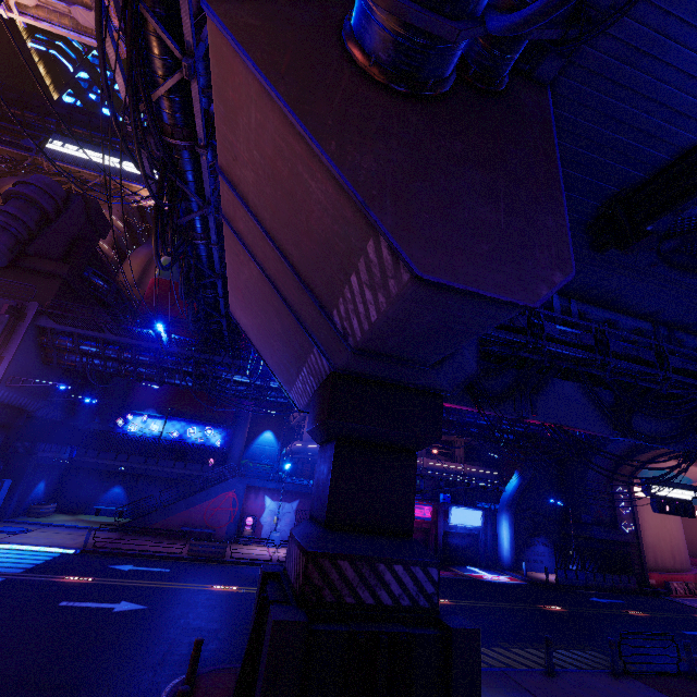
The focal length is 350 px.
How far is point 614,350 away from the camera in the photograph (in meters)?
11.1

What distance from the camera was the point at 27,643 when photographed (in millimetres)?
9797

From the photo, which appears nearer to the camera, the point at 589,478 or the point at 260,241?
the point at 260,241

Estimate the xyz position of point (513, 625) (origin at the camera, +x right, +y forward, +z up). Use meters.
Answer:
(7.84, 16.56, -13.17)

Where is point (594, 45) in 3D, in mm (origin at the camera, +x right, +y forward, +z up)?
(4377, 6211, 5405)

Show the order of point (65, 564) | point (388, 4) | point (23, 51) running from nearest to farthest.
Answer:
1. point (388, 4)
2. point (65, 564)
3. point (23, 51)

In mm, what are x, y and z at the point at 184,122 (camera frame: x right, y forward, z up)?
(-4821, 10250, 6646)

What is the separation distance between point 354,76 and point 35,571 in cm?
2241

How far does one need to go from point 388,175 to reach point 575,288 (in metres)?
11.4

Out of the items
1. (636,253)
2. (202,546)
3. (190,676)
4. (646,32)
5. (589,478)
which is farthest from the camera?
(589,478)

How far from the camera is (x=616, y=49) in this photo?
6227mm

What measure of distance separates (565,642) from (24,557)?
85.0 ft

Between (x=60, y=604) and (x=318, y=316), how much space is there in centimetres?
1477

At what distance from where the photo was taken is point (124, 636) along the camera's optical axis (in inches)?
427

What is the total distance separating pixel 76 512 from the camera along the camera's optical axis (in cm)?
2986

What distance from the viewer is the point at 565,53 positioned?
606 centimetres

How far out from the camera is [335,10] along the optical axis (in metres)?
5.50

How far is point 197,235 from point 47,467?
25997 millimetres

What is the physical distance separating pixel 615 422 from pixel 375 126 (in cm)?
1551

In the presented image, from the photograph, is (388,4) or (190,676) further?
(190,676)

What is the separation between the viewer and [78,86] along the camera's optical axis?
255 ft

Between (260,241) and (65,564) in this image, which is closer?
(260,241)

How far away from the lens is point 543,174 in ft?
18.3
